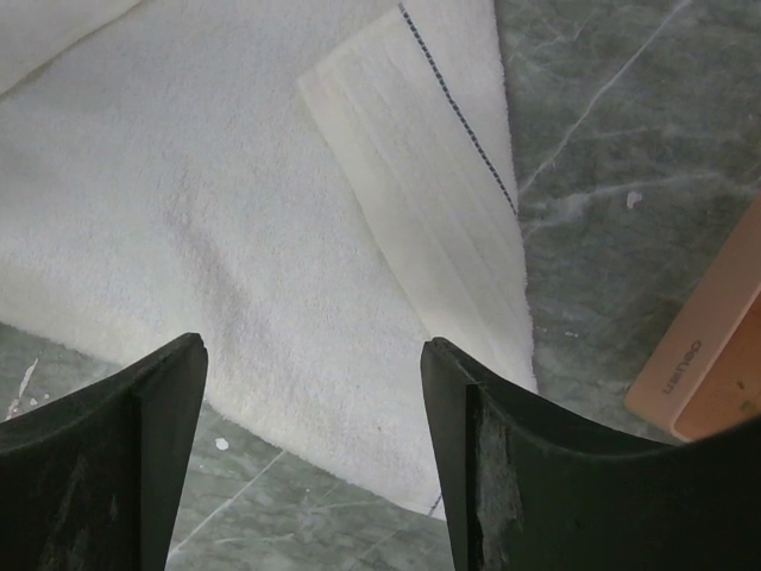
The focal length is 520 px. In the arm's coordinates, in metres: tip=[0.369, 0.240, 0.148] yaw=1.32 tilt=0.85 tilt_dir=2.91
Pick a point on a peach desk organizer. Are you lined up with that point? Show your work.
Peach desk organizer: pixel (737, 362)
Going straight down, the gripper lands at: (329, 311)
Gap right in the picture: about 0.226 m
Gap up in the picture: about -0.029 m
Picture right, in the arm's axes = (cos(yaw), sin(yaw)) = (cos(1.32), sin(1.32)) = (0.248, 0.969)
Picture up, in the arm's axes = (-sin(yaw), cos(yaw)) = (-0.969, 0.248)
Move = gap right * picture right + gap up * picture up = 0.226 * (0.248, 0.969) + (-0.029) * (-0.969, 0.248) = (0.084, 0.212) m
Target = tip + move = (0.369, 0.240) + (0.084, 0.212) = (0.453, 0.452) m
Distance to move = sqrt(0.084^2 + 0.212^2) = 0.228 m
Lined up (within 0.02 m)? 0.228 >= 0.02, so no
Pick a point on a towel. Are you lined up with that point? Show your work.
Towel: pixel (129, 213)
Going straight down, the gripper lands at: (329, 311)
Gap right in the picture: about -0.112 m
Gap up in the picture: about 0.055 m
Picture right, in the arm's axes = (cos(yaw), sin(yaw)) = (cos(1.32), sin(1.32)) = (0.248, 0.969)
Picture up, in the arm's axes = (-sin(yaw), cos(yaw)) = (-0.969, 0.248)
Move = gap right * picture right + gap up * picture up = -0.112 * (0.248, 0.969) + 0.055 * (-0.969, 0.248) = (-0.081, -0.095) m
Target = tip + move = (0.369, 0.240) + (-0.081, -0.095) = (0.288, 0.145) m
Distance to move = sqrt((-0.081)^2 + (-0.095)^2) = 0.125 m
Lined up (within 0.02 m)? 0.125 >= 0.02, so no
